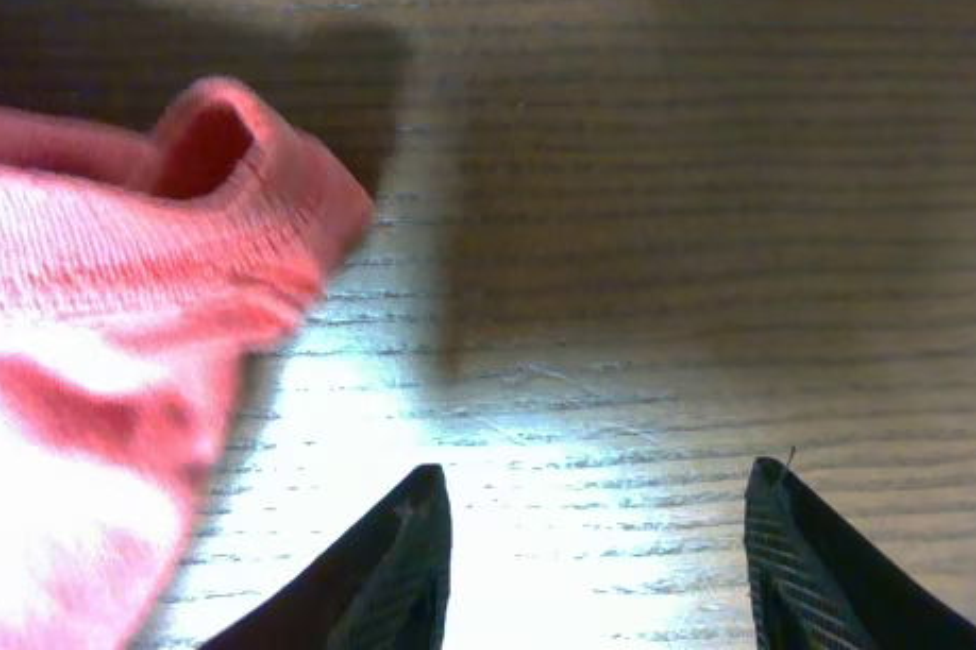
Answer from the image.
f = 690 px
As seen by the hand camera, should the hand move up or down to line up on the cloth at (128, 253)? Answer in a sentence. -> Go up.
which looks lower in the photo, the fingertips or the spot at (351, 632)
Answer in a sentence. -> The spot at (351, 632) is lower in the photo.
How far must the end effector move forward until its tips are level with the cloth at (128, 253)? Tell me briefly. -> Approximately 1.3 centimetres.
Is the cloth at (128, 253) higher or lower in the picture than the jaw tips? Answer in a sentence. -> The cloth at (128, 253) is higher in the picture.
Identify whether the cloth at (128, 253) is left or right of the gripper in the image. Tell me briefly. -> Should be left.
